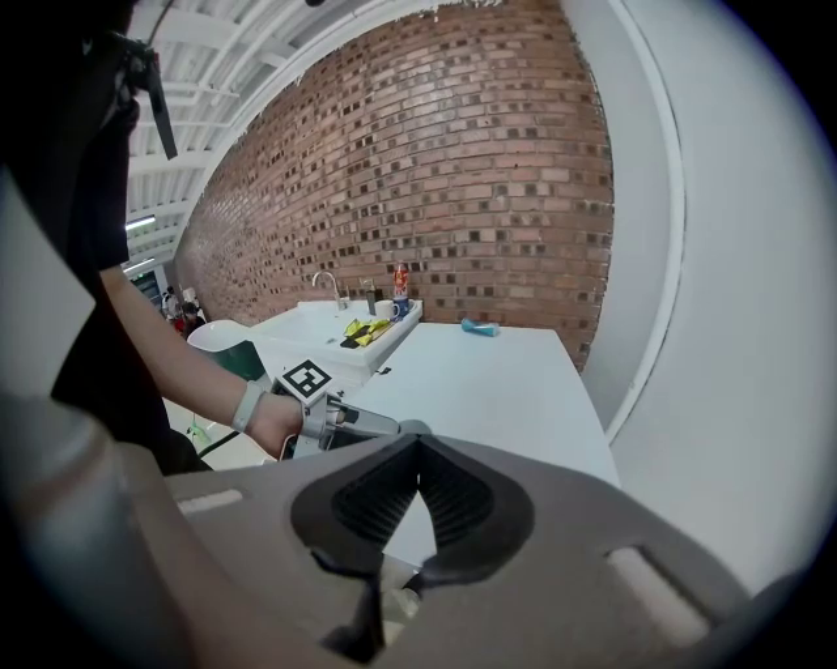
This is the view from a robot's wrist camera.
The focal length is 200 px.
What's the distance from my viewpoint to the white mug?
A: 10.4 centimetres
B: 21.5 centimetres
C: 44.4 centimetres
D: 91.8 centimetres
D: 91.8 centimetres
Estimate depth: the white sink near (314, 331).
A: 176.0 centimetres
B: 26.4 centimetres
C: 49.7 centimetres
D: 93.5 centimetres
D: 93.5 centimetres
